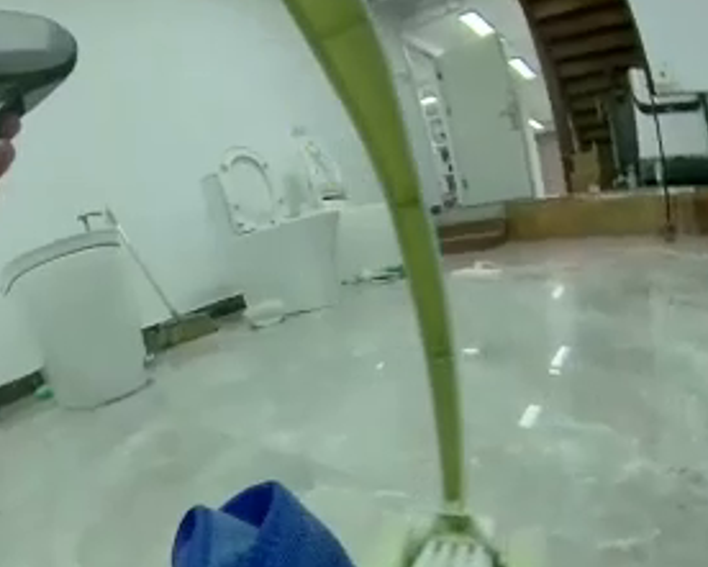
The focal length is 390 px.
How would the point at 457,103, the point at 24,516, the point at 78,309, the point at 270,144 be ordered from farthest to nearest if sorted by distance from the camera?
the point at 457,103 → the point at 270,144 → the point at 78,309 → the point at 24,516

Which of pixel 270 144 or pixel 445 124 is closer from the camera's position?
pixel 270 144

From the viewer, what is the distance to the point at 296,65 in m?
2.93

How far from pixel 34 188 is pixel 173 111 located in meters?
0.91

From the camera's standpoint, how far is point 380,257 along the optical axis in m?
2.23

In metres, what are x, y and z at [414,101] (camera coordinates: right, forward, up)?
(0.683, 4.337, 1.912)

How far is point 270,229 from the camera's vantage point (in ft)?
5.27

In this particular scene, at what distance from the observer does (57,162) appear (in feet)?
4.96

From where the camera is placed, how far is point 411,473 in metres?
0.42

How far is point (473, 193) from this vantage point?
5.06 meters

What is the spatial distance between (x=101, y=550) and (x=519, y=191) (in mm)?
5036

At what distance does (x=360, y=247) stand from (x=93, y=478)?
1.88m

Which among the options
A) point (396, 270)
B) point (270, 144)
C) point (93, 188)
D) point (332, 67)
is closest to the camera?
point (332, 67)

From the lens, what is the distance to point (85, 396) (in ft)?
2.82

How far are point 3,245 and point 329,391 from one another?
157.1cm

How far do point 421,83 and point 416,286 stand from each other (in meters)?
5.18

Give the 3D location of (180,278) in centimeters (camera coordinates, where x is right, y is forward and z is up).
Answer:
(-89.6, 195.5, 6.3)

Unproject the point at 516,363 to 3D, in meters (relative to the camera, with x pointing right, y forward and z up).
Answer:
(0.298, 0.716, -0.129)

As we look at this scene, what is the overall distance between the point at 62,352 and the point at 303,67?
284.1 centimetres

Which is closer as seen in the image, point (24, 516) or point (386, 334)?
point (24, 516)

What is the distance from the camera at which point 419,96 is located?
14.810ft

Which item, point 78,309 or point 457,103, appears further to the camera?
point 457,103

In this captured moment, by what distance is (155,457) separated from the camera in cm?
52.8
